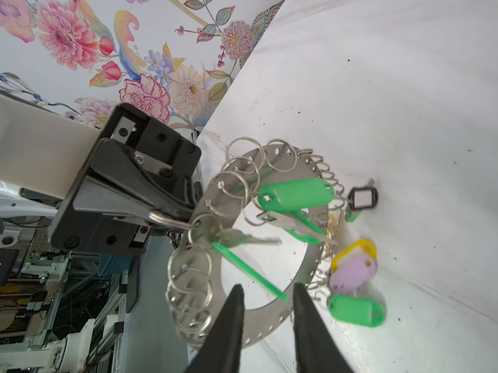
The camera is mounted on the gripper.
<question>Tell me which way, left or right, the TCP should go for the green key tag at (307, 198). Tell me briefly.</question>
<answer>Right for the green key tag at (307, 198).</answer>
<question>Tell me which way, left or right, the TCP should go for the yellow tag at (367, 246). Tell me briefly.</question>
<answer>Right for the yellow tag at (367, 246).</answer>
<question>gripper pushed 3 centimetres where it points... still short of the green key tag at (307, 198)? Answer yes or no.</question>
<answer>Yes</answer>
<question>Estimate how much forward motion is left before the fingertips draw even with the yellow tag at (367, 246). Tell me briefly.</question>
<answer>9.3 centimetres.</answer>
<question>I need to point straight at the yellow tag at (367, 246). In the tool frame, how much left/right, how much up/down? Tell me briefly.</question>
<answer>The gripper should go 10.1 centimetres right and 6.3 centimetres down.</answer>
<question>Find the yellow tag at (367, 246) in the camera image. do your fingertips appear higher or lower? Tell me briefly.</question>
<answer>In the camera image, the fingertips appear lower than the yellow tag at (367, 246).</answer>
